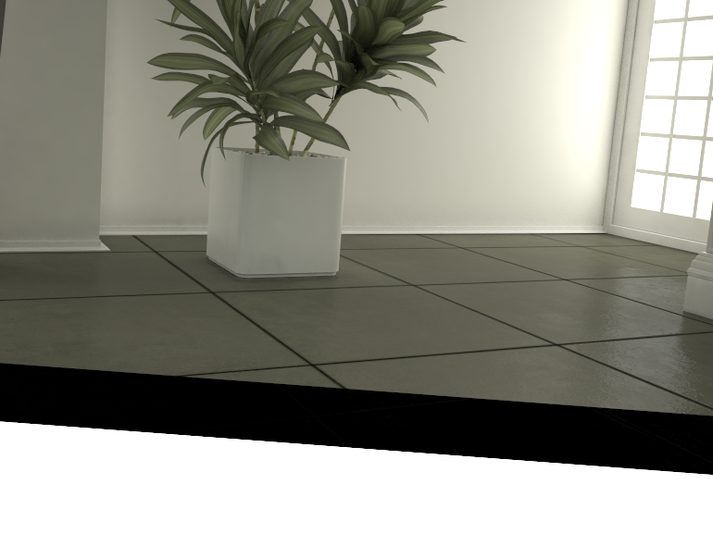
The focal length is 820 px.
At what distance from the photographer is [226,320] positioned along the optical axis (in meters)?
1.86

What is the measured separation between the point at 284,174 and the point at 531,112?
1728 mm

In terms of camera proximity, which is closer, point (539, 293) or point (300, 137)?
point (539, 293)

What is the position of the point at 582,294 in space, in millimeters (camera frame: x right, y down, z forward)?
(676, 82, 2472)

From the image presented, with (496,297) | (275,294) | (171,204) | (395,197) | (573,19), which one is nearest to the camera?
(275,294)

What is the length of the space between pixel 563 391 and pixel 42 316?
1103mm

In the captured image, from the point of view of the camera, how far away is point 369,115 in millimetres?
3283

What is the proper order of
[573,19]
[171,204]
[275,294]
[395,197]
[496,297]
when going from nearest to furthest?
[275,294] → [496,297] → [171,204] → [395,197] → [573,19]

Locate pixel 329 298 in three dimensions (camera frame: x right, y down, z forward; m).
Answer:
(-0.07, 0.08, 2.16)

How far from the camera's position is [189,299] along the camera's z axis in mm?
2030

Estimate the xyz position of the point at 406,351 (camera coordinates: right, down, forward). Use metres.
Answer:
(0.10, 0.18, 1.73)

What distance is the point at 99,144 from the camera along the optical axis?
2521mm

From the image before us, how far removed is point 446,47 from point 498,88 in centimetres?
32

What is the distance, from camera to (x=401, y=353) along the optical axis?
67.4 inches

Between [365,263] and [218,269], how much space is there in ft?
1.72

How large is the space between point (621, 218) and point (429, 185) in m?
1.04

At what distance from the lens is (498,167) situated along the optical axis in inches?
143

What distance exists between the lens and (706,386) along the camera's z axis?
1662mm

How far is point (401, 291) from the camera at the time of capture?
2.32m

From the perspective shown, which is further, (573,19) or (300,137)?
(573,19)

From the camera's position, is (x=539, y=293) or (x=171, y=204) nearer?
(x=539, y=293)

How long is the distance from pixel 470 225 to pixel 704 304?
4.73 feet

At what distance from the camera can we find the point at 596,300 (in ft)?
7.90
